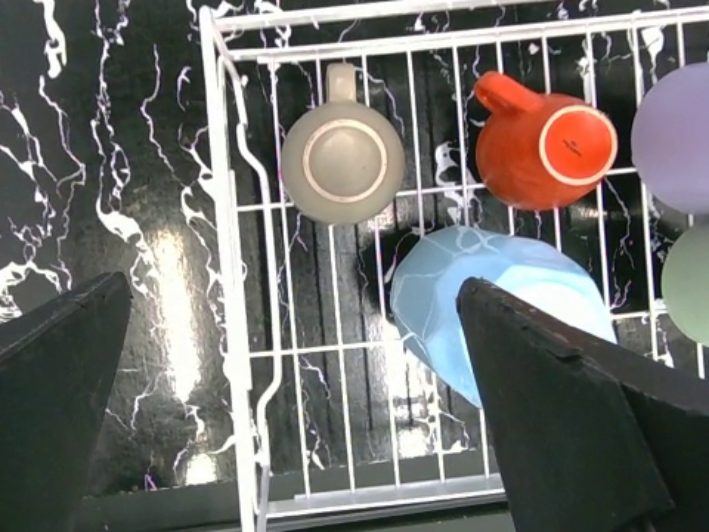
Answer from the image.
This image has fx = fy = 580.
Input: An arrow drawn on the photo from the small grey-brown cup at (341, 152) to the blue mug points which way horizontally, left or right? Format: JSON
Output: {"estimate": "right"}
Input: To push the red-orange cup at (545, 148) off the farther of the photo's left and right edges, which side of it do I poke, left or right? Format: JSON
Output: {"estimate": "right"}
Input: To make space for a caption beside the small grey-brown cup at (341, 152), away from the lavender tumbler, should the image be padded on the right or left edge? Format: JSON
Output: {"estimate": "left"}
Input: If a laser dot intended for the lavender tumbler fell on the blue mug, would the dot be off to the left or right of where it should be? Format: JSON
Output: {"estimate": "left"}
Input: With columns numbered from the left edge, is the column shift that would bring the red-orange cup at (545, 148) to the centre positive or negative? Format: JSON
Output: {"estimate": "negative"}
